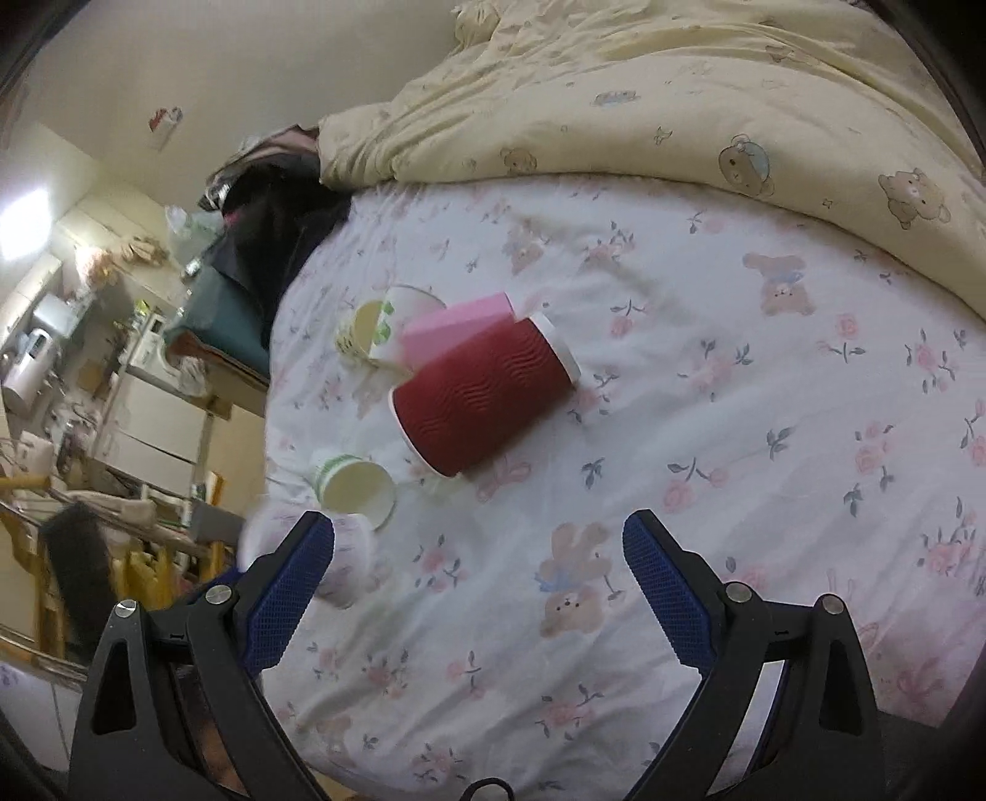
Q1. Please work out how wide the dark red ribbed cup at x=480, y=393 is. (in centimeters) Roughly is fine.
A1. Approximately 8 cm.

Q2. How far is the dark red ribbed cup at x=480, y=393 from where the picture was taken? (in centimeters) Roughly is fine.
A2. Approximately 26 cm.

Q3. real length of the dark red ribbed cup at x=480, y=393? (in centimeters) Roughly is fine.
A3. Approximately 13 cm.

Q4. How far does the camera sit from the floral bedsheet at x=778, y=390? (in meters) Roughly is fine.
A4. Approximately 0.19 m.

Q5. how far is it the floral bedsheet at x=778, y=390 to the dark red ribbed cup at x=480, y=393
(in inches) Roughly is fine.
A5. Approximately 8 in.

